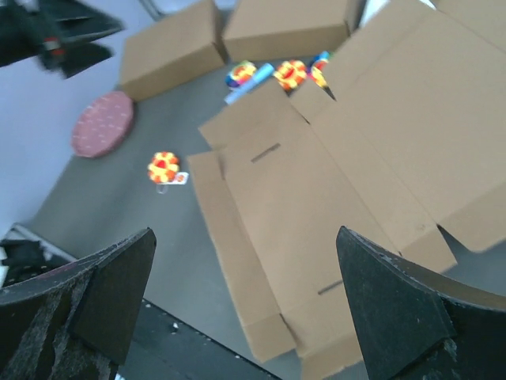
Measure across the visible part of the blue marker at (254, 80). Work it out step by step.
Physical size ≈ 12.0 cm
Edge pixels: (227, 104), (272, 66)
Apparent size = √((272 − 227)² + (104 − 66)²) = 59 px
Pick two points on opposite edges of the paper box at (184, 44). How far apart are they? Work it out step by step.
Physical size ≈ 26.8 cm
Edge pixels: (121, 73), (221, 29)
Apparent size = √((221 − 121)² + (73 − 29)²) = 109 px
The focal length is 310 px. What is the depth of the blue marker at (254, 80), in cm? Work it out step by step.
Depth = focal length × physical size ÷ apparent size = 310 × 12.0 ÷ 59 = 63.1 cm
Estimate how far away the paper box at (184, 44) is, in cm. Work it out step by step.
Depth = focal length × physical size ÷ apparent size = 310 × 26.8 ÷ 109 = 76.2 cm
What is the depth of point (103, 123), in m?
0.79
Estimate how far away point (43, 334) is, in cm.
6.9
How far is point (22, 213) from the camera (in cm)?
77.9
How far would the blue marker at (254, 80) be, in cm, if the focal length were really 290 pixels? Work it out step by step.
Depth = focal length × physical size ÷ apparent size = 290 × 12.0 ÷ 59 = 59.0 cm
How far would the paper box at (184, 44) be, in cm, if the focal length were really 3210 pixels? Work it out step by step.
Depth = focal length × physical size ÷ apparent size = 3210 × 26.8 ÷ 109 = 789.2 cm
